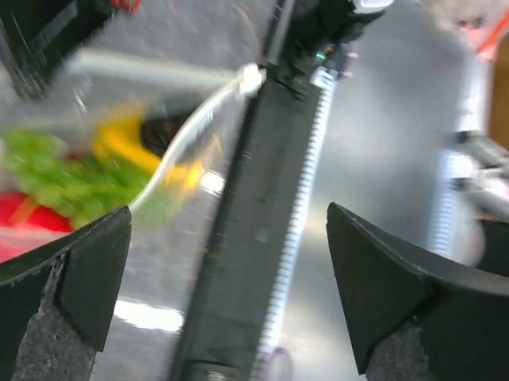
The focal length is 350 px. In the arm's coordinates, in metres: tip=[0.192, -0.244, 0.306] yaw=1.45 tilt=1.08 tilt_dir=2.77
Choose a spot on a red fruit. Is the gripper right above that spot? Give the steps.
Red fruit: pixel (11, 209)
Going straight down, the gripper lands at: (126, 219)
Gap right in the picture ≈ -0.105 m
Gap up in the picture ≈ 0.006 m
Picture right, in the arm's axes = (cos(yaw), sin(yaw)) = (cos(1.45), sin(1.45)) = (0.121, 0.993)
Picture up, in the arm's axes = (-sin(yaw), cos(yaw)) = (-0.993, 0.121)
Move = gap right × picture right + gap up × picture up = -0.105 × (0.121, 0.993) + 0.006 × (-0.993, 0.121) = (-0.019, -0.104) m
Goal = tip + move = (0.192, -0.244) + (-0.019, -0.104) = (0.173, -0.348) m
Distance to move = √((-0.019)² + (-0.104)²) = 0.106 m
Lined up (within 0.02 m)? 0.106 ≥ 0.02, so no
